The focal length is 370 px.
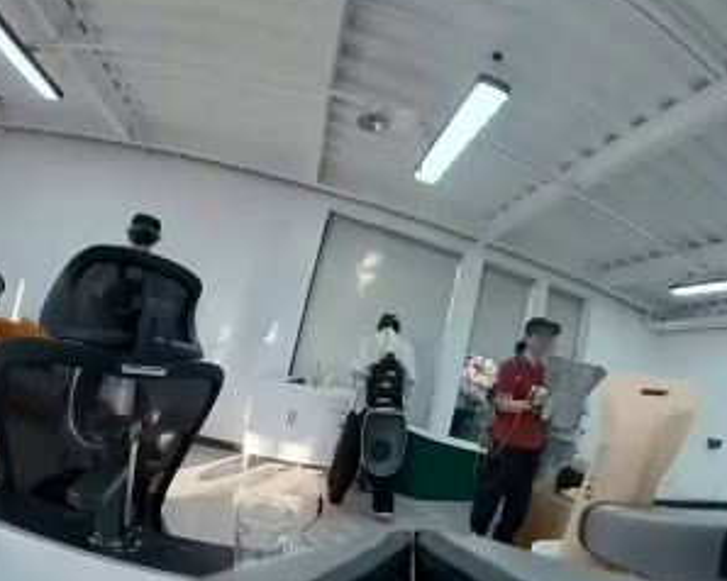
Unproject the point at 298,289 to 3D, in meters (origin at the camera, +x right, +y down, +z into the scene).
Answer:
(-0.639, -0.019, 3.668)

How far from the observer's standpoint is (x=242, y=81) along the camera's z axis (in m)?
2.652

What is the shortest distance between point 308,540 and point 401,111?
8.739ft

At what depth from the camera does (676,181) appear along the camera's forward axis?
218.2 centimetres

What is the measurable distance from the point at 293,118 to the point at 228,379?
7.760ft

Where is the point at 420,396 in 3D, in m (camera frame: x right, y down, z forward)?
(0.605, 1.134, 3.783)

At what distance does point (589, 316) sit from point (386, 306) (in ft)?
8.474

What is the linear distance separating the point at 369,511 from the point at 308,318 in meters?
1.949

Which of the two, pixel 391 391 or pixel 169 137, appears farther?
pixel 169 137

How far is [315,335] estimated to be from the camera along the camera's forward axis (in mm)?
3692

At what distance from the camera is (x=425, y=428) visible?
12.204 ft

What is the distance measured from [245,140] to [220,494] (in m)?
3.066

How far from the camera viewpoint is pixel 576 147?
2.333m

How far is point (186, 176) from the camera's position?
3.584m

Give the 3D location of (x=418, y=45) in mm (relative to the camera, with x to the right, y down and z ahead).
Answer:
(278, -1431, 1979)

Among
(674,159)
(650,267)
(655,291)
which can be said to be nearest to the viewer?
(674,159)

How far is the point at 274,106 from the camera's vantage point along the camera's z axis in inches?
113.48

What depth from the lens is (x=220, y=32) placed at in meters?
2.196

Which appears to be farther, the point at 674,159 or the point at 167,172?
the point at 167,172

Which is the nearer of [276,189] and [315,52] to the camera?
[315,52]

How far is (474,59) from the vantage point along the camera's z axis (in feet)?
6.417

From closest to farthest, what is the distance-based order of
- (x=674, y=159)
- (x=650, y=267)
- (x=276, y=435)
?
(x=674, y=159) < (x=276, y=435) < (x=650, y=267)

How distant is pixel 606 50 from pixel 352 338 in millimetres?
3133
